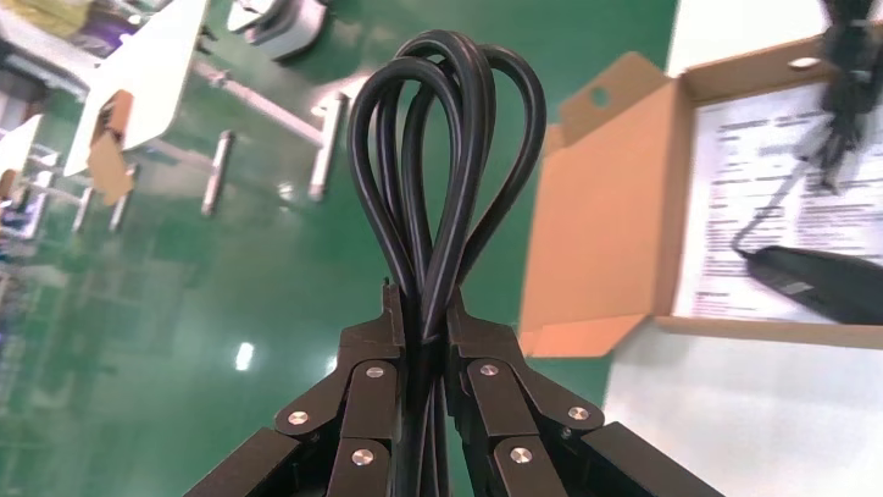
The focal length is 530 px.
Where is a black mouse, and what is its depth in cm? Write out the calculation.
Pixel: (833, 283)
Endpoints: (817, 312), (827, 253)
Span in the image = sqrt((827 - 817)^2 + (312 - 253)^2) = 60 px
Physical span ≈ 4.7 cm
Distance = focal length * physical span / span in the image = 530 * 4.7 / 60 = 41.5 cm
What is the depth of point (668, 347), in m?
0.485
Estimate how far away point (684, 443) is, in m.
0.458
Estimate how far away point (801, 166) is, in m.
0.451
